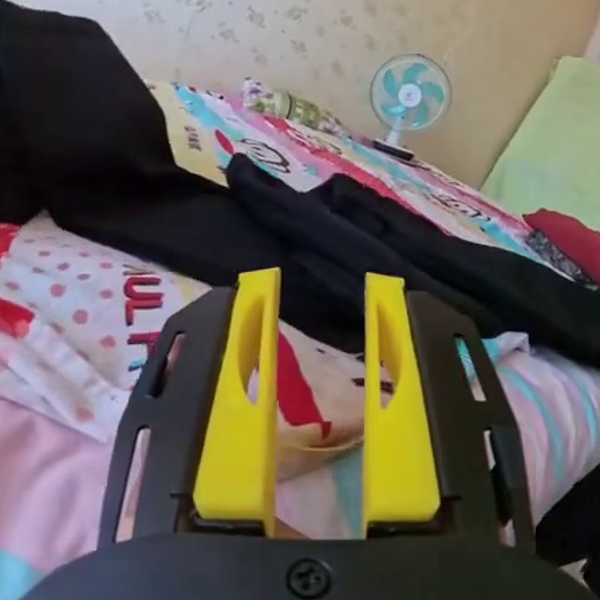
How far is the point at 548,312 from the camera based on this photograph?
29.0 centimetres

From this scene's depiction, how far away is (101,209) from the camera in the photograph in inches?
11.03

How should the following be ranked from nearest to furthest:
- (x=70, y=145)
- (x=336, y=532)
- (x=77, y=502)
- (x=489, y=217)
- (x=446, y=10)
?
(x=77, y=502)
(x=336, y=532)
(x=70, y=145)
(x=489, y=217)
(x=446, y=10)

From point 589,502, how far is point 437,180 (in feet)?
3.92

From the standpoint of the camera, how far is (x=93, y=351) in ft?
0.56

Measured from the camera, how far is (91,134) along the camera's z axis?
269 mm

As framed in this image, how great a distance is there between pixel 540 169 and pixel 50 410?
2.43 metres

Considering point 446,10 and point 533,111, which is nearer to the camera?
point 446,10

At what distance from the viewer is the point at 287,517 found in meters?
0.14

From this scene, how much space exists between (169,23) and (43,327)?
1.46m

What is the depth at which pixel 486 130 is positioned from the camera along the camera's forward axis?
1.93 metres

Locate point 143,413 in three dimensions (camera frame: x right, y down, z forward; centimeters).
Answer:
(-3.5, 2.6, 8.0)

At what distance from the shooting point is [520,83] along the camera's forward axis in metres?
1.79

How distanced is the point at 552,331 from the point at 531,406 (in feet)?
0.30

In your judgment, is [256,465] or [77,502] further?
[77,502]

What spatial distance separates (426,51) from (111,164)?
1819mm

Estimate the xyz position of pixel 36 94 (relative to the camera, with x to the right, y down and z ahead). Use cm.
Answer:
(-20.8, -15.5, 22.6)

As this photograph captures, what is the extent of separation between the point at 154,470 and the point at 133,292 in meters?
0.16

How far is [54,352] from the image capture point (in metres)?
0.15

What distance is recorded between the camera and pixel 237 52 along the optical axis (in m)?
1.29

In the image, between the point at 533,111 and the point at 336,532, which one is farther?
the point at 533,111

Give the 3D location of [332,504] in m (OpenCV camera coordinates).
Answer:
(0.013, 0.088, 0.150)

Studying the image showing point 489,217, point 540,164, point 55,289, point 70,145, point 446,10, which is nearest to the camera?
point 55,289
